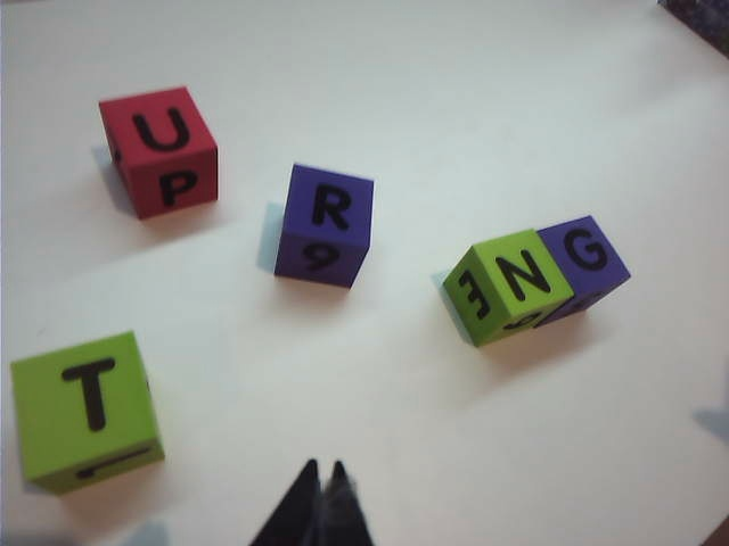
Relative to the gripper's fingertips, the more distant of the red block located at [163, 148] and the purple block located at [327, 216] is the red block.
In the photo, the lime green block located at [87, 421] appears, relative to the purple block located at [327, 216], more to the left.
